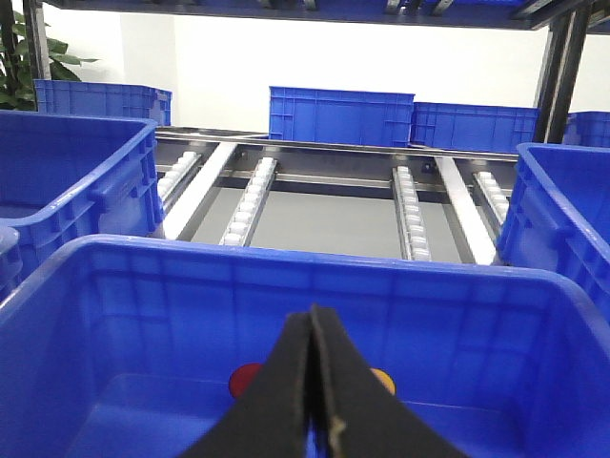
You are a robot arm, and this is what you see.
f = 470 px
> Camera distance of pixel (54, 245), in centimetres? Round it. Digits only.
47
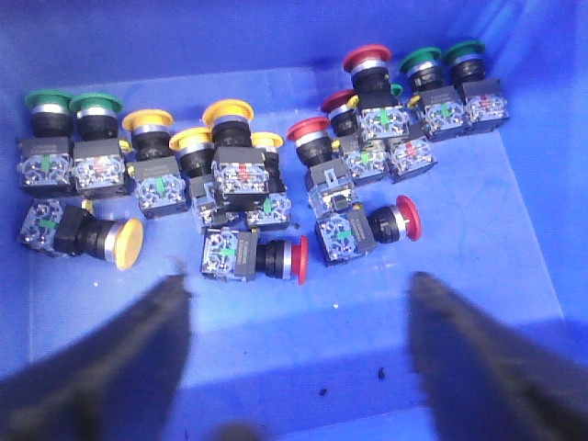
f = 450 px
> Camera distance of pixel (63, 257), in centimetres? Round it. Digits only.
33
